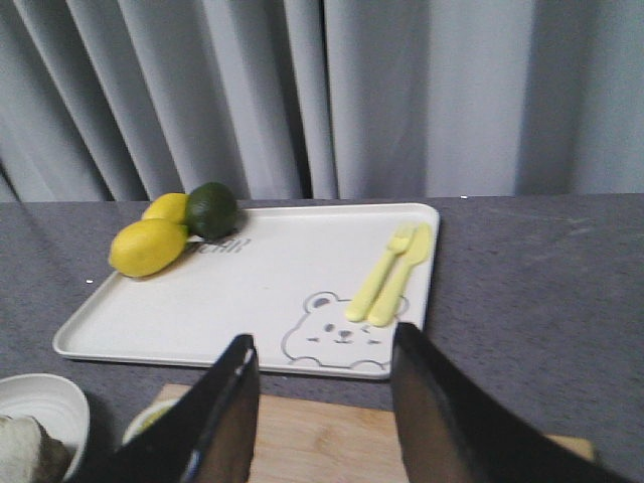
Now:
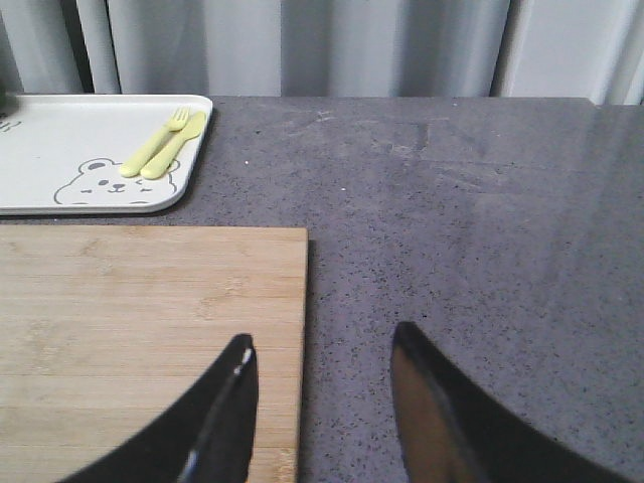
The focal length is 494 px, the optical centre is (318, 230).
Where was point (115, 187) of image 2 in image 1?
[341, 336]
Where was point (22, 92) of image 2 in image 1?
[250, 200]
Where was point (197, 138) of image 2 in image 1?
[425, 264]
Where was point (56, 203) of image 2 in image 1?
[285, 355]
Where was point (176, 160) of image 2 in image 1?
[404, 297]
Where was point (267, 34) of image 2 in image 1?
[500, 128]
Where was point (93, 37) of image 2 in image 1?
[314, 148]
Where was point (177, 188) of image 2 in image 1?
hidden
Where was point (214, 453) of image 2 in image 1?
on the gripper
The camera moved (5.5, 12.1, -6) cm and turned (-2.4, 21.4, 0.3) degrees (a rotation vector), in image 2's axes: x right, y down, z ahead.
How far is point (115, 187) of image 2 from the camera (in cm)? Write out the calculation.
In image 1: (341, 336)
Lens distortion: small
With the camera's turn undone = (341, 336) rotated by (2.4, -21.4, -0.3) degrees = (152, 320)
Shift in y = 320 - 187 = 133 px
Pixels from centre = 320 - 230 = 90 px
Depth = (focal length · move down - pixels from centre · move ahead) / shift = (494 · 12.1 - 90 · (-6)) / 133 = (5977.4 - (-540)) / 133 = 6517.4 / 133 = 49.0 cm
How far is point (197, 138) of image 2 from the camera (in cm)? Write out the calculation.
In image 1: (425, 264)
Lens distortion: small
With the camera's turn undone = (425, 264) rotated by (2.4, -21.4, -0.3) degrees = (238, 243)
Shift in y = 243 - 138 = 105 px
Pixels from centre = 243 - 230 = 13 px
Depth = (focal length · move down - pixels from centre · move ahead) / shift = (494 · 12.1 - 13 · (-6)) / 105 = (5977.4 - (-78)) / 105 = 6055.4 / 105 = 57.7 cm
